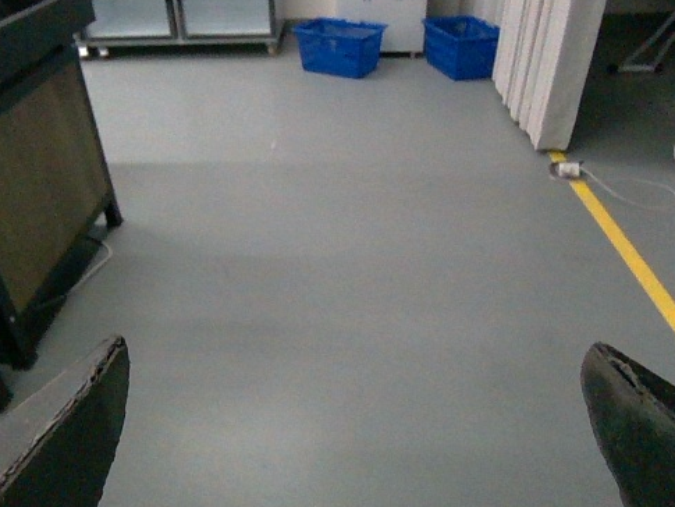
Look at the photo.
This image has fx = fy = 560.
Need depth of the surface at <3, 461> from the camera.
6.7 centimetres.

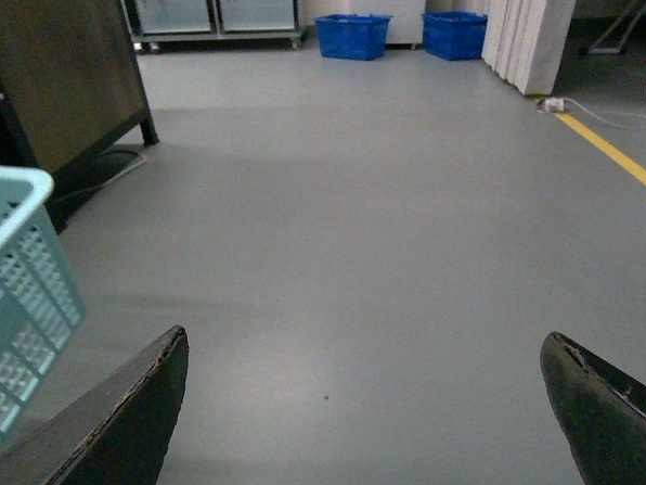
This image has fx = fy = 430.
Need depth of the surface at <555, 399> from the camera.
9.2 centimetres.

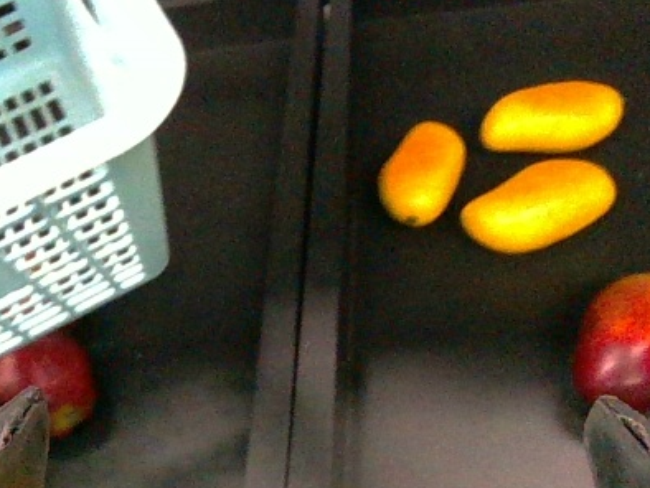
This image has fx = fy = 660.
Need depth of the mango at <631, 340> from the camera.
44.0 centimetres.

